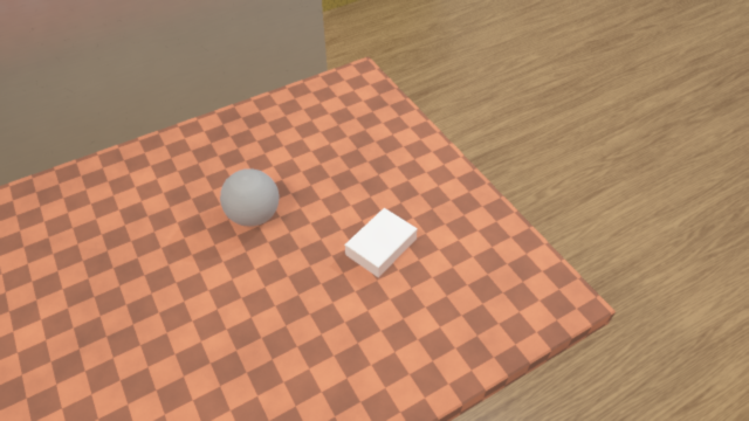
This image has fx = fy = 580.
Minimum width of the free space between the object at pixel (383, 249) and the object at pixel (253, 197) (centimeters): 9.3
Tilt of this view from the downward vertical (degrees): 40
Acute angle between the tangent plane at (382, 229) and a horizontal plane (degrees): 0
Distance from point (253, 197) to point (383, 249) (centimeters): 15.4
